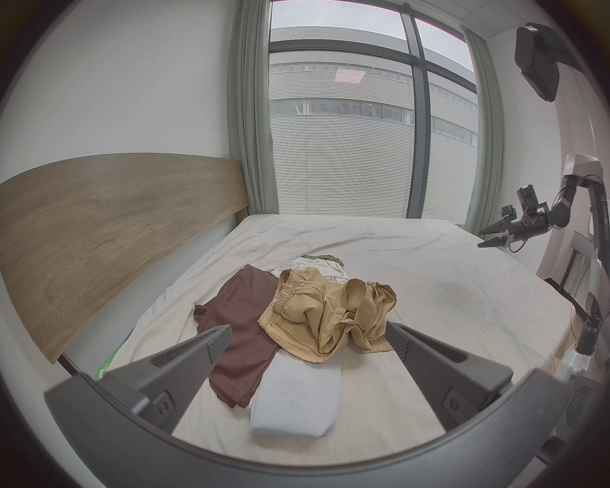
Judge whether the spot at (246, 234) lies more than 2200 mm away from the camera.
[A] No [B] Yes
A
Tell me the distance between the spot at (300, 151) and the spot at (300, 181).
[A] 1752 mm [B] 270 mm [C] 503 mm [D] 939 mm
B
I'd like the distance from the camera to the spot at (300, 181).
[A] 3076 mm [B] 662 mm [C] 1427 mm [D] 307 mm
C
